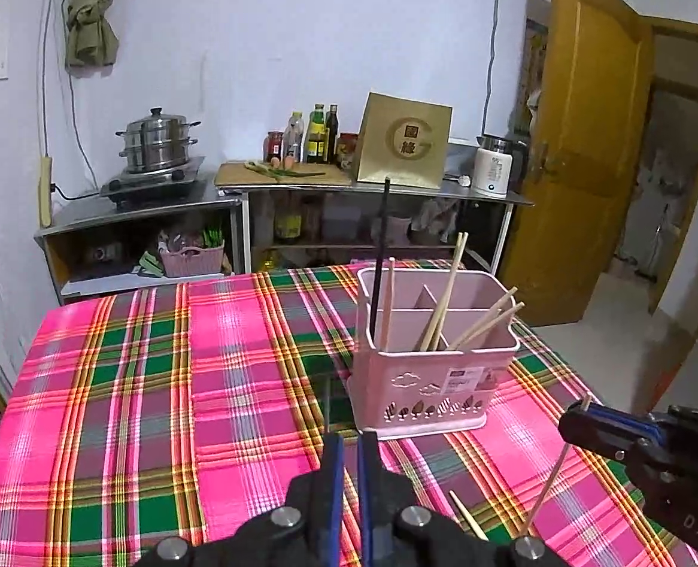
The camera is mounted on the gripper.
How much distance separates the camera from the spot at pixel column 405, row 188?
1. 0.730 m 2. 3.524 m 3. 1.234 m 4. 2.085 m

3

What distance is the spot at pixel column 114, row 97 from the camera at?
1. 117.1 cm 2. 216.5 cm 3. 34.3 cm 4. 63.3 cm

1

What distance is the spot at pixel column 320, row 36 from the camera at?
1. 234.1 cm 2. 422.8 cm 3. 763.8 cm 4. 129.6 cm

4

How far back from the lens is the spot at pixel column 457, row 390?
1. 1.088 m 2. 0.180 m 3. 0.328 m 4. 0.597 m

3

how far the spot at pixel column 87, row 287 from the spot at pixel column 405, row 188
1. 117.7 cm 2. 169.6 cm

1

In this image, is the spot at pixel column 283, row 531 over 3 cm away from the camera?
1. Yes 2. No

1

